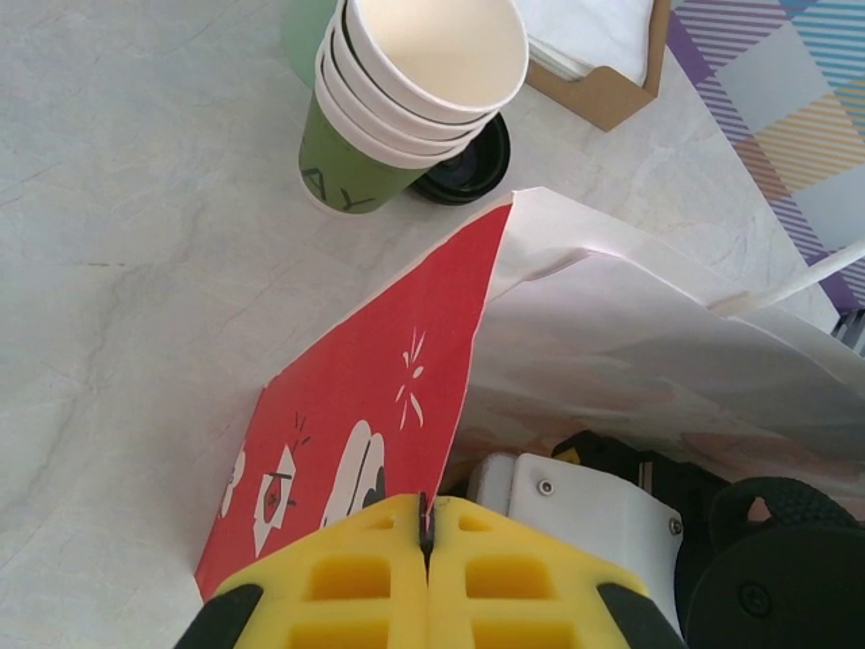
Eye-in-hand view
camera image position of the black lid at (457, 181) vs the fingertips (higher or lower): higher
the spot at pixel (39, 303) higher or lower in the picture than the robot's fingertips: higher
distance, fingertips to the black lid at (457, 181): 12.8 in
